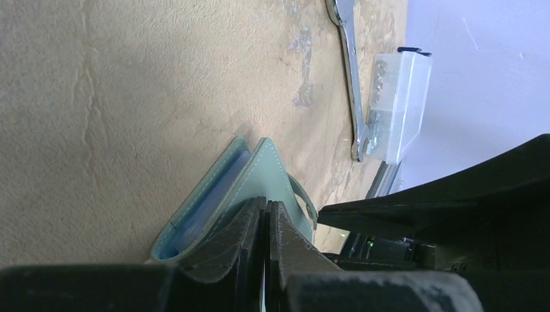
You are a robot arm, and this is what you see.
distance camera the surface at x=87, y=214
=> 0.106 m
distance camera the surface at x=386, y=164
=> 0.556 m
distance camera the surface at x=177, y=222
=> 0.139 m
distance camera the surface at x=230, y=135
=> 0.163 m
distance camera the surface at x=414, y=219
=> 0.171 m
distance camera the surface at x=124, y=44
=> 0.105 m
